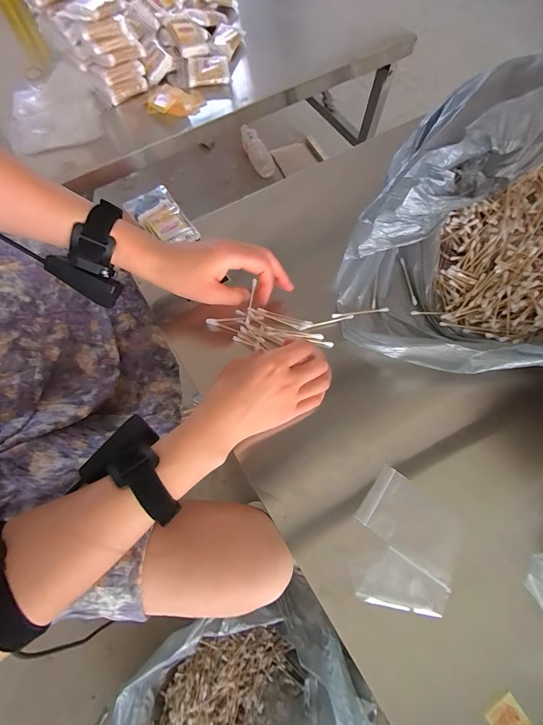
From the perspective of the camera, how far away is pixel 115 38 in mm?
507

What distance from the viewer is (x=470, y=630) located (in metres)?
0.302

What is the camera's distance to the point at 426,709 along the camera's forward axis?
27.6 centimetres

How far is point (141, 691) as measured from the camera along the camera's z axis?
0.605 metres

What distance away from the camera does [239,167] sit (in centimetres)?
117.9

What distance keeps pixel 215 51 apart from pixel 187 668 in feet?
3.922

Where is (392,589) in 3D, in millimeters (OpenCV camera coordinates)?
(117, 218, 301)

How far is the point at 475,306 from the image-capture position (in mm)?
387

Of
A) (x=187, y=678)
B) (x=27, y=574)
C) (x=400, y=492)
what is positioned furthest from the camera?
(x=187, y=678)

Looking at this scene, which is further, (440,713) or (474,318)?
(474,318)

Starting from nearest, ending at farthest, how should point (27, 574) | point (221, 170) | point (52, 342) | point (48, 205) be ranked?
point (27, 574) → point (48, 205) → point (52, 342) → point (221, 170)

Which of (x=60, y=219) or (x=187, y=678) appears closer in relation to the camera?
(x=60, y=219)

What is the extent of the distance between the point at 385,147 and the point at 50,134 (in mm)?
751

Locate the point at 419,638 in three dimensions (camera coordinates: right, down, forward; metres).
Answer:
(0.140, 0.261, 0.297)

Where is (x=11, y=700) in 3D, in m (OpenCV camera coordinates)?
(-0.561, 0.729, 0.675)

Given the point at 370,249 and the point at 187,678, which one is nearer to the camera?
the point at 370,249

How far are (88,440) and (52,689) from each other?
75.6 cm

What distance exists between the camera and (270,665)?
2.053 feet

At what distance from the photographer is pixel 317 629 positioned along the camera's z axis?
0.602 meters

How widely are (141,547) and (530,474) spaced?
0.431 metres

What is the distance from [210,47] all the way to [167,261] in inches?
21.56

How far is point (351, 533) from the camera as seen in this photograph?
32.2cm

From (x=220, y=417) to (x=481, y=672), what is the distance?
337 millimetres
